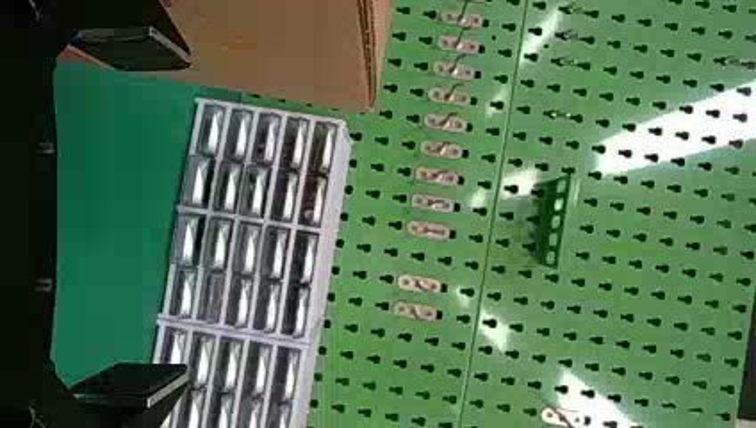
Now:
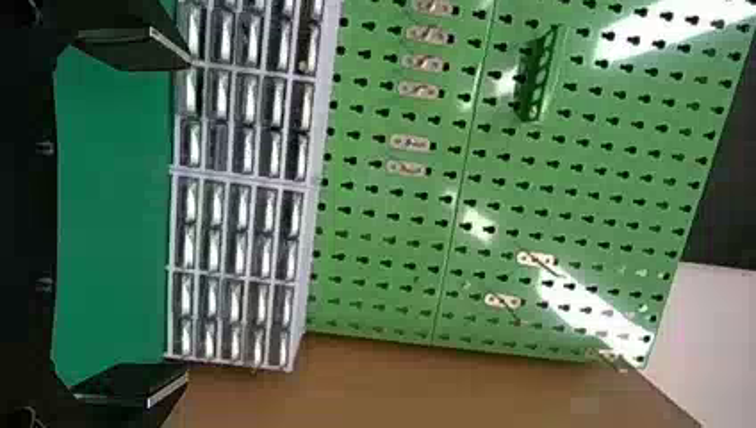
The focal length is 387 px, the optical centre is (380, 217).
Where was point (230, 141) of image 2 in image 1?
[226, 291]
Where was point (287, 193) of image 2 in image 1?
[283, 350]
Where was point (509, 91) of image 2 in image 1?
[522, 232]
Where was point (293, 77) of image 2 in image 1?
[297, 226]
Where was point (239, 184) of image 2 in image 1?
[231, 338]
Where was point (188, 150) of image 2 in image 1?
[179, 300]
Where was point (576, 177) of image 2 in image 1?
[601, 323]
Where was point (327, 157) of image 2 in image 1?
[330, 297]
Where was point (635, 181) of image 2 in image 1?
[669, 329]
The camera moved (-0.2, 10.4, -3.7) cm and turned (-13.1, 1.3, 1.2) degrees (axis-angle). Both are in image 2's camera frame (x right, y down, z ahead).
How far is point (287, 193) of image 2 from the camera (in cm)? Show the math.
Match in image 1: (283, 350)
Lens distortion: small
Corrected for the turn = (283, 350) rotated by (13.1, -1.3, -1.2) degrees = (280, 259)
Disparity in y = 259 − 193 = 66 px
Pixels from centre = 259 − 217 = 42 px
Depth = (focal length × move down − pixels from centre × move ahead) / disparity = (387 × 10.4 − 42 × (-3.7)) / 66 = (4024.8 − (-155.4)) / 66 = 4180.2 / 66 = 63.3 cm
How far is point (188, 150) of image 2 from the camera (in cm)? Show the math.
Match in image 1: (179, 300)
Lens distortion: small
Corrected for the turn = (179, 300) rotated by (13.1, -1.3, -1.2) degrees = (173, 215)
Disparity in y = 215 − 150 = 65 px
Pixels from centre = 215 − 217 = -2 px
Depth = (focal length × move down − pixels from centre × move ahead) / disparity = (387 × 10.4 − (-2) × (-3.7)) / 65 = (4024.8 − 7.4) / 65 = 4017.4 / 65 = 61.8 cm
